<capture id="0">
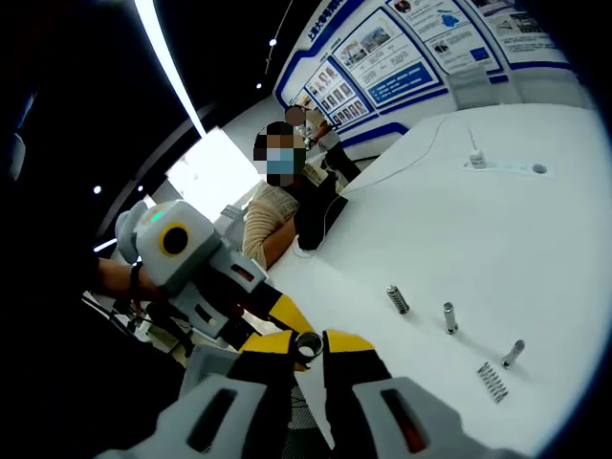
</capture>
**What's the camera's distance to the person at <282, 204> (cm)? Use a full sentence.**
The estimated depth of the person at <282, 204> from the camera is 70.3 centimetres.

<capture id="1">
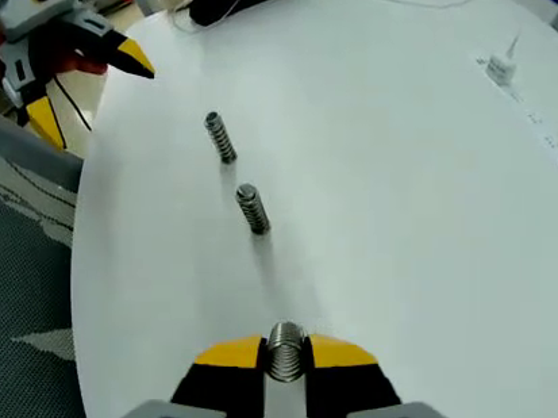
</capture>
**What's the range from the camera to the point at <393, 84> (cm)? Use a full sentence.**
The point at <393, 84> appears at a camera distance of 30.0 centimetres.

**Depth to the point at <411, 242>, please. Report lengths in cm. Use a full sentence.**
The camera sees the point at <411, 242> at a depth of 21.1 centimetres.

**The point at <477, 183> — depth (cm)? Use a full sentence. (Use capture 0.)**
Measured from the camera, the point at <477, 183> is 30.9 centimetres away.

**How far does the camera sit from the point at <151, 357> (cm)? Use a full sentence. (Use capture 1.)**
From where the picture was taken, the point at <151, 357> is about 19.2 centimetres away.

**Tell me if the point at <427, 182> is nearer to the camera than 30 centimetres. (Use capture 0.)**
no

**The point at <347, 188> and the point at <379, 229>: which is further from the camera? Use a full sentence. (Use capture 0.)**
Between the point at <379, 229> and the point at <347, 188>, the one that lies farther from the camera is the point at <347, 188>.

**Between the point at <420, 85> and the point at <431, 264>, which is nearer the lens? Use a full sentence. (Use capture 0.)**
Of the point at <420, 85> and the point at <431, 264>, the one nearer the lens is the point at <431, 264>.

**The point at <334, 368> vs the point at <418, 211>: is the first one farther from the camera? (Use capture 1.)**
no

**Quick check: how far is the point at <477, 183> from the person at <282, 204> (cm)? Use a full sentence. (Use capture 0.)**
Taking depth into account, the point at <477, 183> and the person at <282, 204> are 60.3 centimetres apart.

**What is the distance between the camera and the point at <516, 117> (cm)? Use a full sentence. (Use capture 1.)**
Seen from the camera, the point at <516, 117> lies at a depth of 25.9 centimetres.

